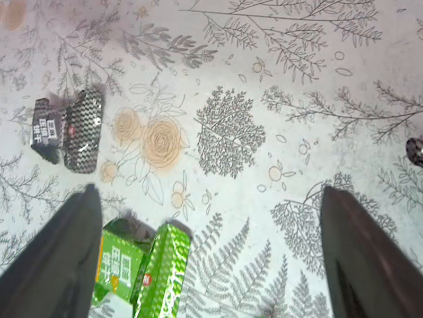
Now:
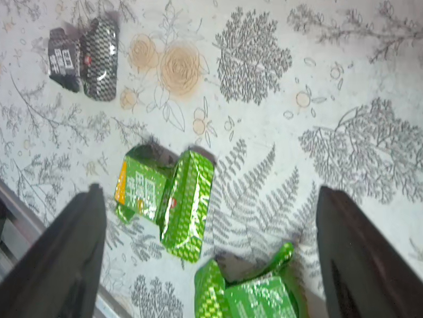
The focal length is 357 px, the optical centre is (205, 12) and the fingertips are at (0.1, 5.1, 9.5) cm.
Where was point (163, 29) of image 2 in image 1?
[148, 103]
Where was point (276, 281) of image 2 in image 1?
out of view
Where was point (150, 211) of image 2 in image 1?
[125, 288]
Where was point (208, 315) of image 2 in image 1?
out of view
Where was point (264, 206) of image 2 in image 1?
[238, 282]
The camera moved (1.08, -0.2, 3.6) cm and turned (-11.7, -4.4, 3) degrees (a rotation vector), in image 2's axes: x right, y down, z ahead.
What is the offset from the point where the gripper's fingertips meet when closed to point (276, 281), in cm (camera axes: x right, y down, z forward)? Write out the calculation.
Match in image 1: out of view, so can't triangulate
Depth ≈ 20.7 cm
Right of the camera ≈ 4.1 cm
Down from the camera ≈ 14.6 cm
From the fingertips = (right, down, depth) - fingertips = (4.1, 14.6, 20.7) - (0.1, 5.1, 9.5) = (4.0, 9.5, 11.2) cm
Between the fingers? no
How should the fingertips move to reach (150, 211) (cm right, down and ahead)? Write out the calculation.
Match in image 1: (125, 288)
Lens distortion: small, but non-square pixels can throw off triangulation
Depth ≈ 25.3 cm
Right of the camera ≈ -3.9 cm
Down from the camera ≈ 13.2 cm
From the fingertips = (right, down, depth) - fingertips = (-3.9, 13.2, 25.3) - (0.1, 5.1, 9.5) = (-4.0, 8.1, 15.8) cm
Between the fingers? no
